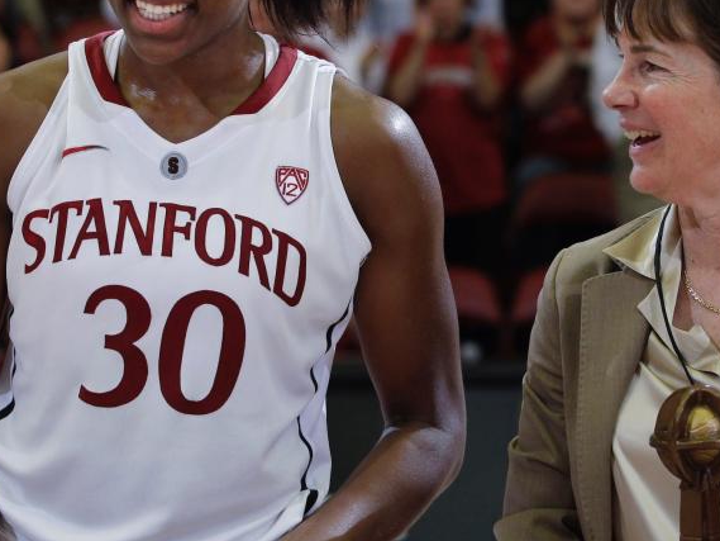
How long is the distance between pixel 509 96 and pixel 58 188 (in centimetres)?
951

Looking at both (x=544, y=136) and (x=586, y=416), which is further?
(x=544, y=136)

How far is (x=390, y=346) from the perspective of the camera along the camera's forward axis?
4782 mm

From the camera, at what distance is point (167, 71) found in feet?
15.8

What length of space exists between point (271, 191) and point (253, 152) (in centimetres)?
8

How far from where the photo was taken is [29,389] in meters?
4.68

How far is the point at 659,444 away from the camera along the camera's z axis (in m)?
3.60

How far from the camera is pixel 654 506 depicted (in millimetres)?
4283

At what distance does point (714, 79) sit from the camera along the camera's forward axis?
4218 millimetres

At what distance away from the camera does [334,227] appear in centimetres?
466

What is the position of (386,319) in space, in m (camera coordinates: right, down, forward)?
(0.04, 0.07, 4.76)

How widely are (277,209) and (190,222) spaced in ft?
0.42

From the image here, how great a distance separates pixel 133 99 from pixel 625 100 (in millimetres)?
857

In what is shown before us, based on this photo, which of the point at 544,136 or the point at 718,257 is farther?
the point at 544,136

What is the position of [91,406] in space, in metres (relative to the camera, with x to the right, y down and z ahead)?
(-0.35, 0.18, 4.56)

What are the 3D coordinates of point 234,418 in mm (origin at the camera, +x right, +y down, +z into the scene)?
(-165, 195, 4573)

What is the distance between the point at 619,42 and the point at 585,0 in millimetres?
9706

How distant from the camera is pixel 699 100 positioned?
422cm

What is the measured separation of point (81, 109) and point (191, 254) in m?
0.32

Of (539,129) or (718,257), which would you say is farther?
(539,129)

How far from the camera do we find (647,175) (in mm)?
4276
